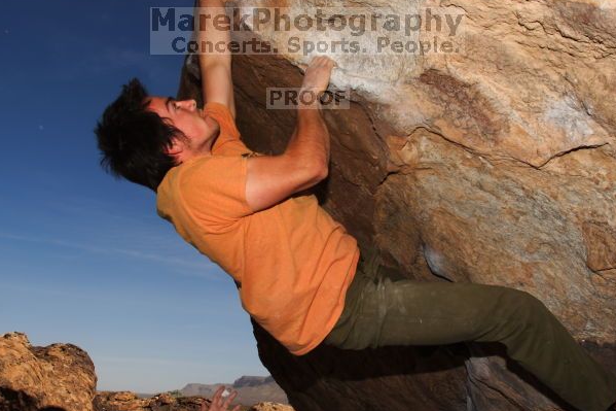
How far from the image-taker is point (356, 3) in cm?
279

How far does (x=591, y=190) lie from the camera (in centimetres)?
283

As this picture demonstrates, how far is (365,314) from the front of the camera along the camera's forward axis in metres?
2.87

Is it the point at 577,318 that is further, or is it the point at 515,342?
the point at 577,318

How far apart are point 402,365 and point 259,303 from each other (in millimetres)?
2718

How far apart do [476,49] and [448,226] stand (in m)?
1.23

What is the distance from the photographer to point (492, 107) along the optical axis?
2.80m

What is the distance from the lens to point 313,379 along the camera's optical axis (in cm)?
618

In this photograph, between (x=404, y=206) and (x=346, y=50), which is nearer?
(x=346, y=50)

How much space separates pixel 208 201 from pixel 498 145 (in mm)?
1434

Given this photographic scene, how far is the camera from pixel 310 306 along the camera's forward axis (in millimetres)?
2746

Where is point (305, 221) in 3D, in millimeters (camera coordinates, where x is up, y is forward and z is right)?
(-77, 2732, -10)

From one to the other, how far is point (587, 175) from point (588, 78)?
0.51 meters

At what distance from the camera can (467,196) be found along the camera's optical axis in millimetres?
3300

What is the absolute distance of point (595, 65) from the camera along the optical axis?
8.03 feet

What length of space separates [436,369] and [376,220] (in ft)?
4.96

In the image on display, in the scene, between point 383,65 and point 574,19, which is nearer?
point 574,19

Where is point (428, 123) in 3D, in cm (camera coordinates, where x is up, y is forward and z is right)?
(43, 305, 62)

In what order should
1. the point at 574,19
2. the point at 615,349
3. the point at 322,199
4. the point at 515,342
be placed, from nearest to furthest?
the point at 574,19, the point at 515,342, the point at 615,349, the point at 322,199

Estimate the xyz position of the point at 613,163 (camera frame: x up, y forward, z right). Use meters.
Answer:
(0.19, 2.71, 1.41)

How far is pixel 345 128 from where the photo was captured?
3414 millimetres

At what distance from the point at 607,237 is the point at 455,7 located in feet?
4.52

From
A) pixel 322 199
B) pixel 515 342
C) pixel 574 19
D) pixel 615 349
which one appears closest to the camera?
pixel 574 19
